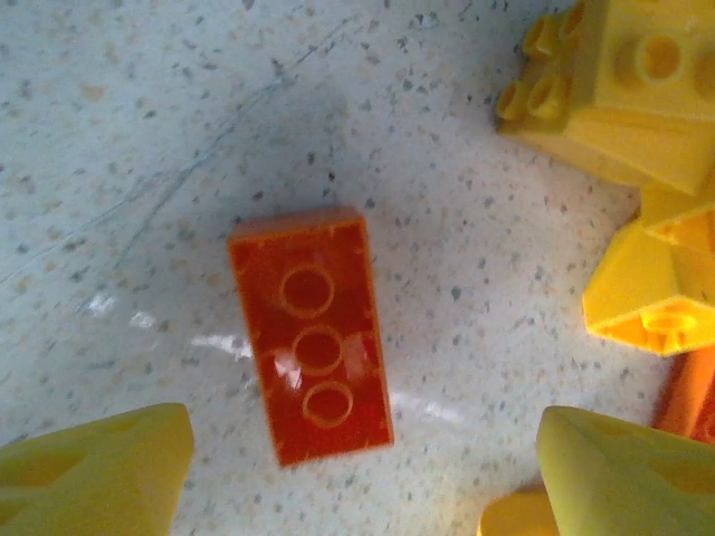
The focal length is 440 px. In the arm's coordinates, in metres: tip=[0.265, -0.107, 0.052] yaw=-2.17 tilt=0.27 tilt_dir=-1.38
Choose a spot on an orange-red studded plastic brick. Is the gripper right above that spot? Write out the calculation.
Orange-red studded plastic brick: at (302, 265)
Going straight down, the gripper lands at: (347, 374)
Offset right in the picture ≈ -0.011 m
Offset up in the picture ≈ 0.031 m
Picture right, in the arm's axes = (cos(yaw), sin(yaw)) = (cos(-2.17), sin(-2.17)) = (-0.564, -0.826)
Picture up, in the arm's axes = (-sin(yaw), cos(yaw)) = (0.826, -0.564)
Move = offset right · picture right + offset up · picture up = -0.011 · (-0.564, -0.826) + 0.031 · (0.826, -0.564) = (0.032, -0.008) m
New position = tip + move = (0.265, -0.107) + (0.032, -0.008) = (0.297, -0.115) m
Length of the move = √(0.032² + (-0.008)²) = 0.033 m
Lined up (within 0.02 m)? 0.033 ≥ 0.02, so no
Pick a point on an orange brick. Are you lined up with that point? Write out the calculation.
Orange brick: at (688, 407)
Going straight down, the gripper lands at: (347, 374)
Offset right in the picture ≈ 0.117 m
Offset up in the picture ≈ -0.027 m
Picture right, in the arm's axes = (cos(yaw), sin(yaw)) = (cos(-2.17), sin(-2.17)) = (-0.564, -0.826)
Picture up, in the arm's axes = (-sin(yaw), cos(yaw)) = (0.826, -0.564)
Move = offset right · picture right + offset up · picture up = 0.117 · (-0.564, -0.826) + (-0.027) · (0.826, -0.564) = (-0.088, -0.081) m
New position = tip + move = (0.265, -0.107) + (-0.088, -0.081) = (0.177, -0.188) m
Length of the move = √((-0.088)² + (-0.081)²) = 0.120 m
Lined up (within 0.02 m)? 0.120 ≥ 0.02, so no
